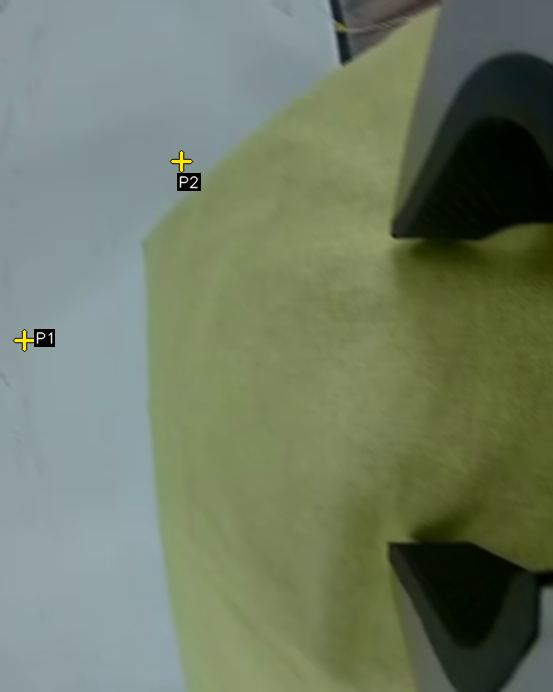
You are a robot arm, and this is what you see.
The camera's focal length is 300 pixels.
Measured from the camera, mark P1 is 35.8 centimetres away.
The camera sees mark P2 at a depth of 52.2 centimetres.
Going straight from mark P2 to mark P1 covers 42.5 centimetres.
